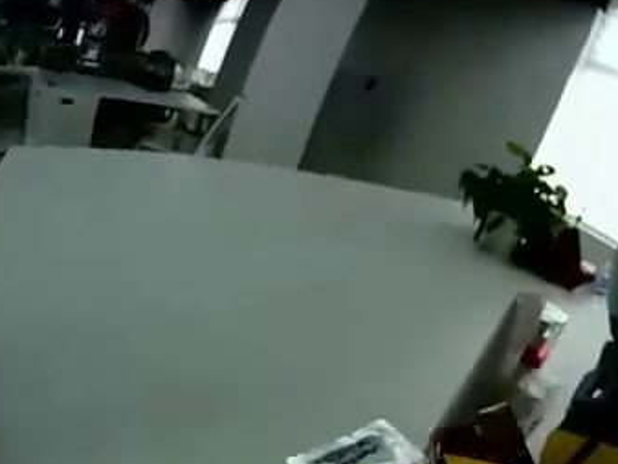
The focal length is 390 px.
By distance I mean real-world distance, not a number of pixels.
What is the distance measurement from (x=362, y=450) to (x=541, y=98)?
281.2 centimetres

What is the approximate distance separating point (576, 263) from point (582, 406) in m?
1.13

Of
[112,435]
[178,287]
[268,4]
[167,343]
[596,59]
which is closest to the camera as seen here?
[112,435]

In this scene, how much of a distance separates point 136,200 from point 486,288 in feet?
2.43

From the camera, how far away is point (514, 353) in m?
0.25

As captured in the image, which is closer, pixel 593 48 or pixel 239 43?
pixel 593 48

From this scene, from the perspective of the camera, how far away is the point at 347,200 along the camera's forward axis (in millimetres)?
1134

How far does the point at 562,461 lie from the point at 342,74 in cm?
409.2

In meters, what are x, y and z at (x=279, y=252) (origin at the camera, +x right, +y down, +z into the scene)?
(-0.049, 0.032, 0.646)

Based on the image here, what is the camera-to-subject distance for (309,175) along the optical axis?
51.57 inches

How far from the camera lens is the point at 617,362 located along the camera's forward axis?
0.15 meters

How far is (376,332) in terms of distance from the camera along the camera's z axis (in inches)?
19.28

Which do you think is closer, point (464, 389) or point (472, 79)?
point (464, 389)

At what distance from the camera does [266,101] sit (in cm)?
289.9

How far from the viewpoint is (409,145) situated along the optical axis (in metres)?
3.15

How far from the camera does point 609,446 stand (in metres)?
0.10

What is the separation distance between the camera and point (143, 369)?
321 millimetres

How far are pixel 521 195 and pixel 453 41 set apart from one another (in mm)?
2441

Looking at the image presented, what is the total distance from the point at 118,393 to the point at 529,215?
3.659ft

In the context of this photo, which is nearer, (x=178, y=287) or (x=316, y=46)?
(x=178, y=287)

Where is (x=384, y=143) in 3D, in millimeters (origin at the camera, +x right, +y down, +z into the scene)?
(636, -787, 3354)

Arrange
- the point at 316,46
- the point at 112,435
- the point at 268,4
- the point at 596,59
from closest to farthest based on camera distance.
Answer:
the point at 112,435 < the point at 596,59 < the point at 268,4 < the point at 316,46

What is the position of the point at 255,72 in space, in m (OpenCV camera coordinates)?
(-0.454, -1.175, 2.726)
